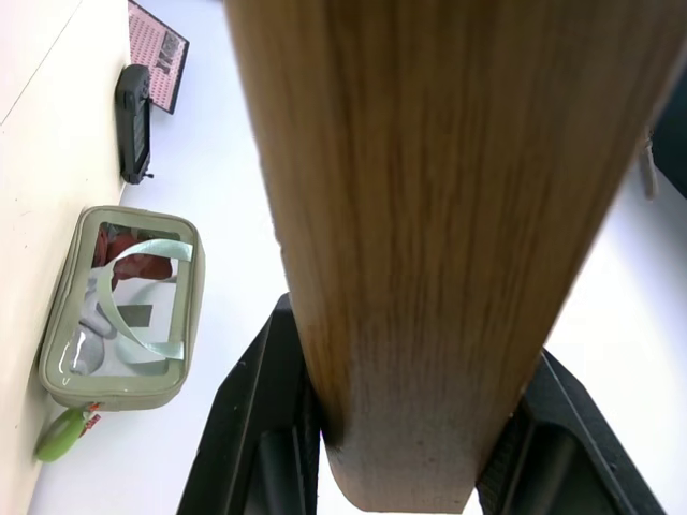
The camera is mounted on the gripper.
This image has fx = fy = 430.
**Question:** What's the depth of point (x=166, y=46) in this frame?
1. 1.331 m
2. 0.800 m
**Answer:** 2.

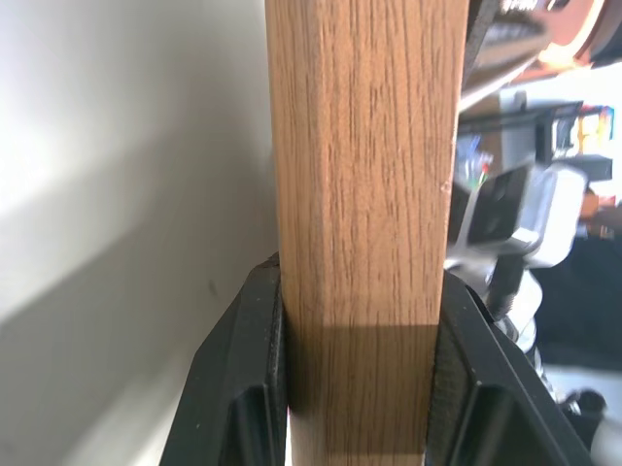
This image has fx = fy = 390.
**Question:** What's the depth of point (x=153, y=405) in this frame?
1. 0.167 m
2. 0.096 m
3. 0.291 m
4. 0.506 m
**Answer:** 2.

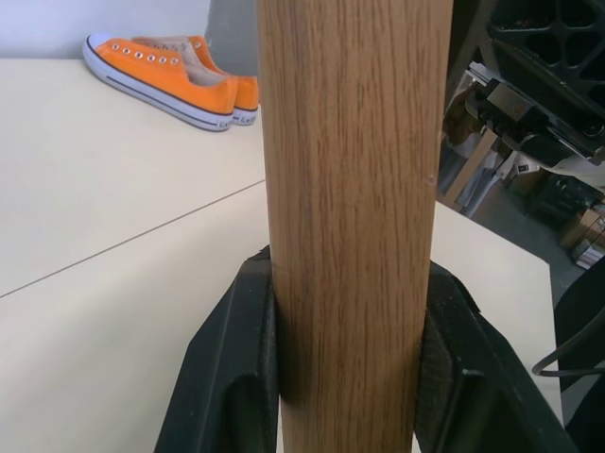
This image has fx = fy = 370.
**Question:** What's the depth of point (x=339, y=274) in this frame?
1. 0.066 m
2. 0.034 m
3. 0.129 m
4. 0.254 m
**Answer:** 1.

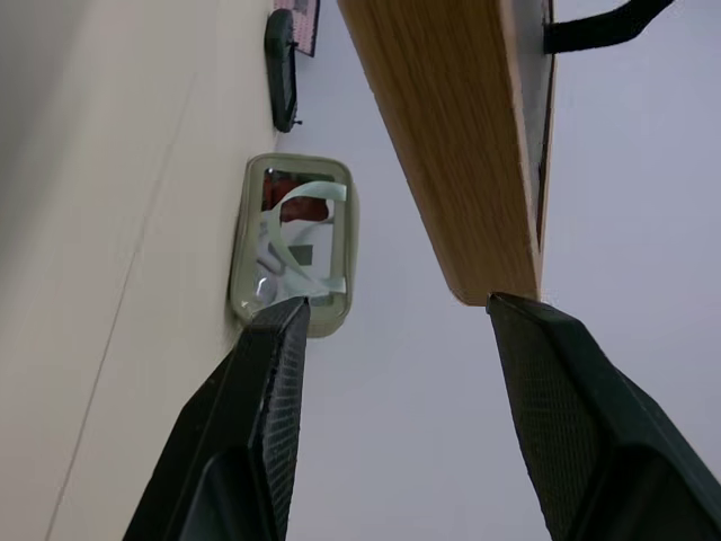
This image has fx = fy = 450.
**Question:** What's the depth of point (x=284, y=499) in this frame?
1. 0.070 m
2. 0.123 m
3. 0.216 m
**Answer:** 1.

